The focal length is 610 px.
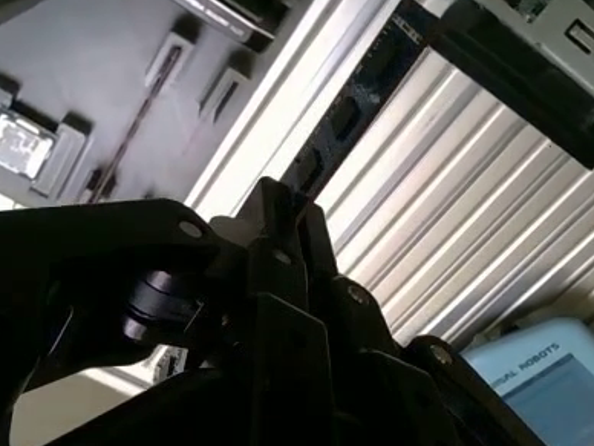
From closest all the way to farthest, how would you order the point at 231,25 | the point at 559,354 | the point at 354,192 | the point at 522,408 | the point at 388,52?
the point at 388,52 → the point at 231,25 → the point at 354,192 → the point at 559,354 → the point at 522,408

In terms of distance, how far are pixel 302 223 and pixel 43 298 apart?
0.075 meters

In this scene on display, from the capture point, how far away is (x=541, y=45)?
190 millimetres

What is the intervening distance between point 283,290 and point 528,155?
33.2 cm

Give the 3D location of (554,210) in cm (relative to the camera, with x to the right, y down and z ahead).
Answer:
(17.2, -0.8, 41.7)

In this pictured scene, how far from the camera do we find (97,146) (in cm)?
36.9

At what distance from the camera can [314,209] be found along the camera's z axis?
15.2cm

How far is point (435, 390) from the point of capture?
96 mm

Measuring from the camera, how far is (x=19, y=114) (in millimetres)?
349

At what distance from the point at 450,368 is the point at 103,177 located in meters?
0.303

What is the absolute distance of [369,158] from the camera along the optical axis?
1.283 ft

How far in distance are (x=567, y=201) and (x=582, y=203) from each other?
12mm

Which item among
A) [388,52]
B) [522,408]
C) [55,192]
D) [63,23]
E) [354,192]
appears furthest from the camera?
[522,408]

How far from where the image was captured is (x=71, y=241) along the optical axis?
0.089m

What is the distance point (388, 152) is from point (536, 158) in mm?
95

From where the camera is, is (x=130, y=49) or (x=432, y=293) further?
(x=432, y=293)

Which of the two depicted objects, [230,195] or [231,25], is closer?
[231,25]

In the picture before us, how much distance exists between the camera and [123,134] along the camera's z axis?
367 millimetres

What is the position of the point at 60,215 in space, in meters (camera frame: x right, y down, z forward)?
(-0.037, -0.001, 0.093)

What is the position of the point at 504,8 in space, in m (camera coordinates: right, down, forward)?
(0.061, -0.063, 0.185)

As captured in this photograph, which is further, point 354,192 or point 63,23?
point 354,192

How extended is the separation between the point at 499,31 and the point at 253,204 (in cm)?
11.3

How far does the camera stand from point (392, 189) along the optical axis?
15.88 inches
